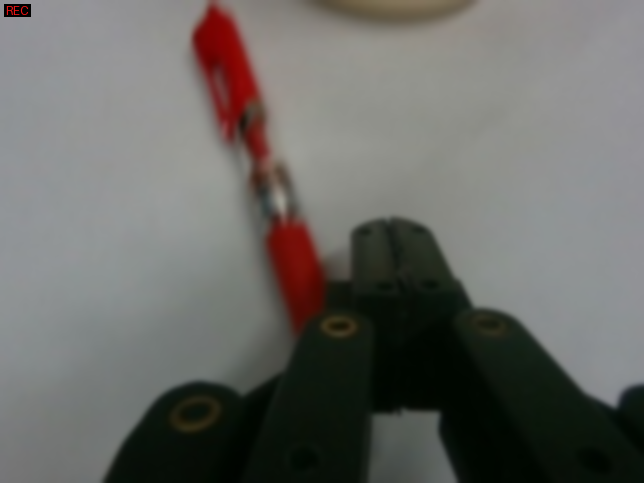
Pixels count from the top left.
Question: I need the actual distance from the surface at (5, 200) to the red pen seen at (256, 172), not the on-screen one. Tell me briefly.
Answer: 7.0 centimeters or so.

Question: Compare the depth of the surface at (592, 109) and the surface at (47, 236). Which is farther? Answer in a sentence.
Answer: The surface at (592, 109) lies farther out.

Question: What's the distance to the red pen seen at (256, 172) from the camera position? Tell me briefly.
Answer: Around 12.7 centimeters.

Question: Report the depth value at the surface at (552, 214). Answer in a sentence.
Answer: I'd estimate 12.9 centimeters.

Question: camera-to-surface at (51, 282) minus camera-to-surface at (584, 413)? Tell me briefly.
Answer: 6.3 centimeters behind.

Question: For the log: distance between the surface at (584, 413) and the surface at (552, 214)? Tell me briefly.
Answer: 9.0 centimeters or so.

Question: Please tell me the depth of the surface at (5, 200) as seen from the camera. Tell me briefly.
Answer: About 12.6 centimeters from the camera.

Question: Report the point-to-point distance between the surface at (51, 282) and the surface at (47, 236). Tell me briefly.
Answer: Roughly 1.4 centimeters in a straight line.

